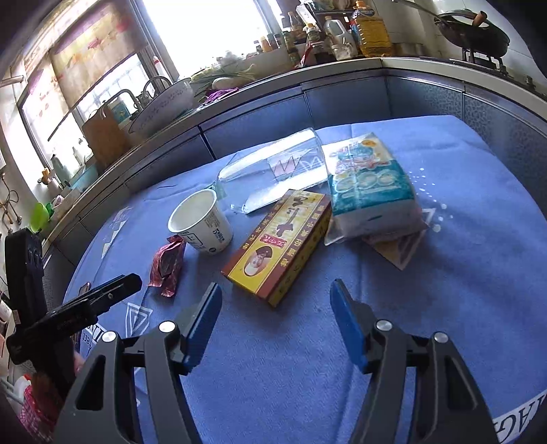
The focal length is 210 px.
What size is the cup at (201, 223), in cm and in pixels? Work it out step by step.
Actual size ≈ 6.0 cm
Edges: (175, 234), (225, 215)
Size in pixels = √((225 − 175)² + (234 − 215)²) = 53 px
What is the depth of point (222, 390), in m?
0.136
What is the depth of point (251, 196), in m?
0.299
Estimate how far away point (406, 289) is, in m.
0.139
